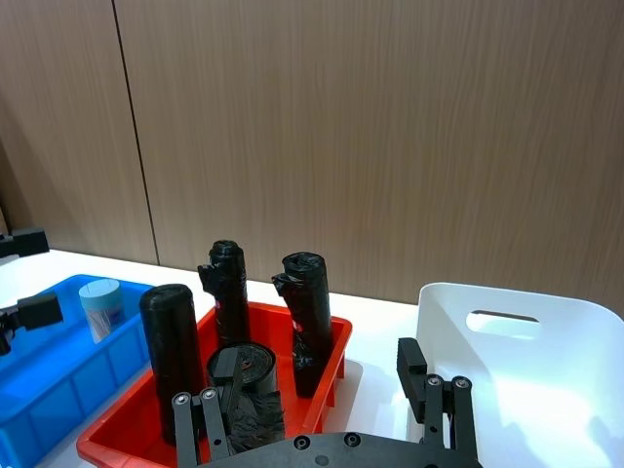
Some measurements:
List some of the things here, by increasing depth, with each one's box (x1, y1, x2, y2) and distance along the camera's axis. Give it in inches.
black garbage bag roll: [207, 342, 278, 395], 9.8 in
black garbage bag roll: [139, 284, 205, 445], 12.8 in
red plastic bin: [76, 302, 352, 468], 13.5 in
black garbage bag roll: [272, 253, 332, 398], 15.0 in
white plastic bin: [416, 283, 624, 468], 16.9 in
black garbage bag roll: [198, 240, 250, 346], 16.9 in
blue plastic bin: [0, 275, 151, 468], 19.5 in

